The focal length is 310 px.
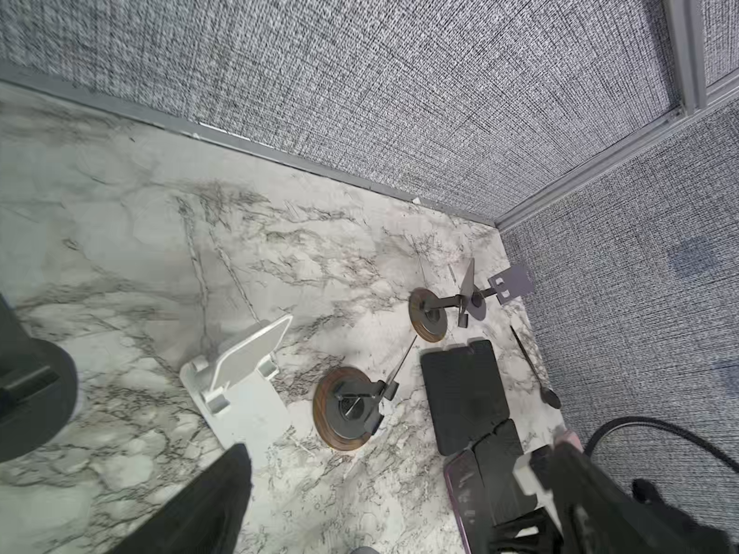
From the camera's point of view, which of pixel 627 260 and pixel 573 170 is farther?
pixel 573 170

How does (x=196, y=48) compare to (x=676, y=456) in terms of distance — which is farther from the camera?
(x=676, y=456)

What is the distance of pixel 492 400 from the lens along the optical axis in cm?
56.3

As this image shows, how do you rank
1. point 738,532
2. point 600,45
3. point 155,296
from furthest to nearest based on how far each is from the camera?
point 738,532, point 600,45, point 155,296

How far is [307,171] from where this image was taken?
1.677ft

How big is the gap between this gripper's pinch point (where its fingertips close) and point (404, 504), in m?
0.376

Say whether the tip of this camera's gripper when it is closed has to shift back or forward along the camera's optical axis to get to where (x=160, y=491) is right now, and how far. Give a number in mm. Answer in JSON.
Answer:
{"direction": "forward", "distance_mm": 181}

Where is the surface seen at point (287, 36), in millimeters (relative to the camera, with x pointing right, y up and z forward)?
(-94, 265, 383)

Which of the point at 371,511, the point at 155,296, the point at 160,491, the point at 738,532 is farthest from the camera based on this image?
the point at 738,532

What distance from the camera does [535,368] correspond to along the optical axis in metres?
0.716

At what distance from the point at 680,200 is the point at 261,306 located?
84.9 centimetres

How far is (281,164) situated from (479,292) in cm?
46.4

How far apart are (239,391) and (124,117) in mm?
312

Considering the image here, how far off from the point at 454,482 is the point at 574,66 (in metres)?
0.651

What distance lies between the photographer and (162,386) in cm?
30.1

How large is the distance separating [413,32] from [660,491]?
96.3 centimetres

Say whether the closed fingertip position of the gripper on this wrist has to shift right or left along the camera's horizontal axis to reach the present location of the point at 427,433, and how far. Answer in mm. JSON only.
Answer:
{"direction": "right", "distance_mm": 81}

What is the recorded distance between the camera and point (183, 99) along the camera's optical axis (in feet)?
1.382

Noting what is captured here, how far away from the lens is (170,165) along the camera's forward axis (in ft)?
1.258

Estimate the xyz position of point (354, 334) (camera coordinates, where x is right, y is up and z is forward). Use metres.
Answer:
(-0.018, -0.078, 0.444)

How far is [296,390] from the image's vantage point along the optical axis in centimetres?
36.9

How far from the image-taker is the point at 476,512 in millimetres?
451

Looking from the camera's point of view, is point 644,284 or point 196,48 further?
point 644,284

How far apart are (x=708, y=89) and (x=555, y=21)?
445mm

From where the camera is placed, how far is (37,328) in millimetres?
272

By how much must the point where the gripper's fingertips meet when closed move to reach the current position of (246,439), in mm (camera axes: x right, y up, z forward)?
(-128, -98, 223)

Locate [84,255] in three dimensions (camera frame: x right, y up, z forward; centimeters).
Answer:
(-25.4, 1.8, 30.7)
